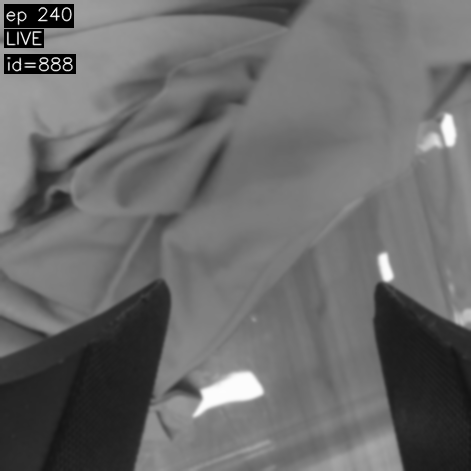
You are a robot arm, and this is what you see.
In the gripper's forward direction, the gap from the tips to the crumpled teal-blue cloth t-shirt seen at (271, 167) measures 7.5 cm.
